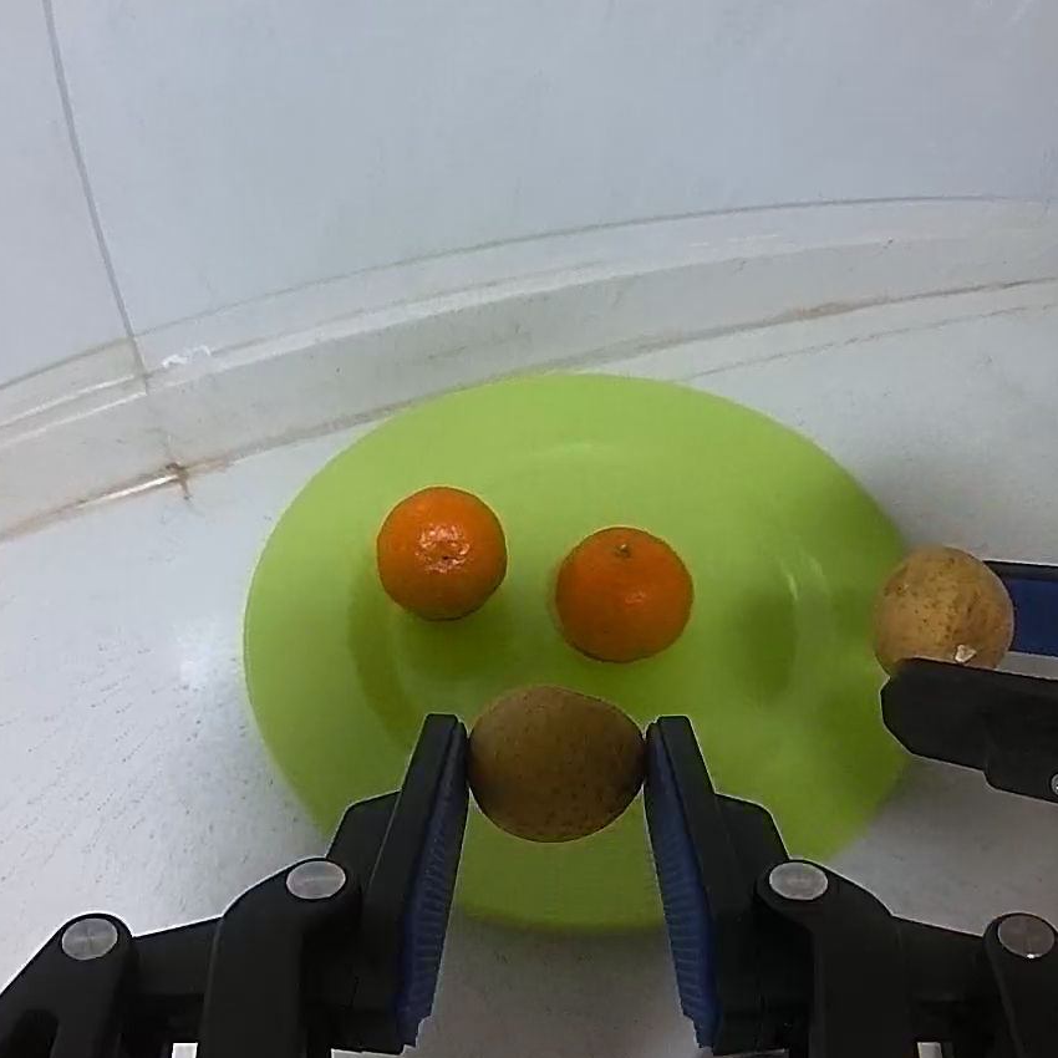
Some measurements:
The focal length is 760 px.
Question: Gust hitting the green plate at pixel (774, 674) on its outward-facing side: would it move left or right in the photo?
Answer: left

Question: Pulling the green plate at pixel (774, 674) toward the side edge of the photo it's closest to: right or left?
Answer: right

